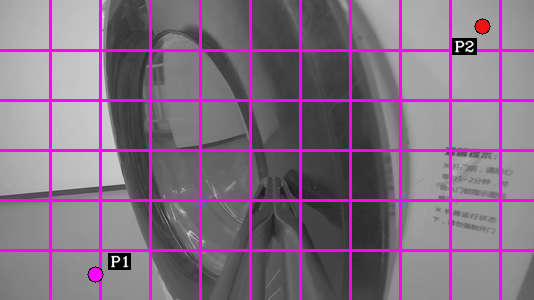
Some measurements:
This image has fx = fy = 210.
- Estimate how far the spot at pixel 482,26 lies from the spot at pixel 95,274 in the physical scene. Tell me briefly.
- Close to 92.1 cm.
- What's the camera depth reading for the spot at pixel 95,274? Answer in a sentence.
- It's roughly 60.5 cm from the lens.
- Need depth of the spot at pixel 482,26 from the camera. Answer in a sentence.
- Its depth is about 7.4 cm.
